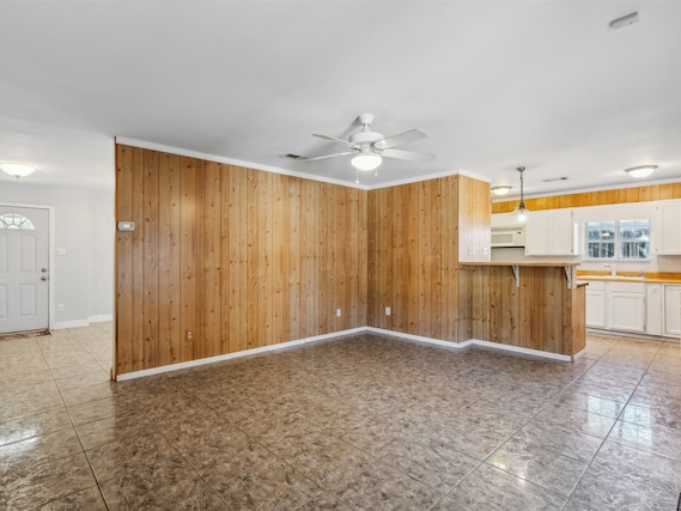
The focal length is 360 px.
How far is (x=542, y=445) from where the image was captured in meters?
2.62

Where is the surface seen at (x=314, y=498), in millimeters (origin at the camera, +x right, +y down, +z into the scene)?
(-151, 1362, 2008)

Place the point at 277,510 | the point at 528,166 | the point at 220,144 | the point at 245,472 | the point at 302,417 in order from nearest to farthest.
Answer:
1. the point at 277,510
2. the point at 245,472
3. the point at 302,417
4. the point at 220,144
5. the point at 528,166

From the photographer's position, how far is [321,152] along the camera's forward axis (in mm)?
4442

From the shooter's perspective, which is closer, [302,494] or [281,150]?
[302,494]

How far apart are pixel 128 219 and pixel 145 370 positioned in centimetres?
171

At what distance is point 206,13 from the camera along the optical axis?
6.20 feet

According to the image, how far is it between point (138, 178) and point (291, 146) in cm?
176

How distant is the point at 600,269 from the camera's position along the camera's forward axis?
6.76 m

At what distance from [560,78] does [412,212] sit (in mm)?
3275

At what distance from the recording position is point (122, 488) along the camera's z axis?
2049mm

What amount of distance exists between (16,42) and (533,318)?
5.87m

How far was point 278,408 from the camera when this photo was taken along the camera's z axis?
3171mm

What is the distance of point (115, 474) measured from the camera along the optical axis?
85.9 inches

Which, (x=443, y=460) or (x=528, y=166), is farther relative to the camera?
(x=528, y=166)

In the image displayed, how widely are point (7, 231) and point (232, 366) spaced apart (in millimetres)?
4921

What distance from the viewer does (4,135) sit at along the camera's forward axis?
365cm

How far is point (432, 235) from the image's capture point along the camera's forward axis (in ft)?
18.4

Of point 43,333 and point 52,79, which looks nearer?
point 52,79

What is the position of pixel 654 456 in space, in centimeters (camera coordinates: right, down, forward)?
(210, 135, 251)

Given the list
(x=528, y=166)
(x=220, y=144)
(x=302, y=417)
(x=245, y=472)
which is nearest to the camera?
(x=245, y=472)

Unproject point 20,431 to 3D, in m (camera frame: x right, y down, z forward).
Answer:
(-2.50, 1.37, 2.69)

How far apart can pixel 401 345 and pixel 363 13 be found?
453cm
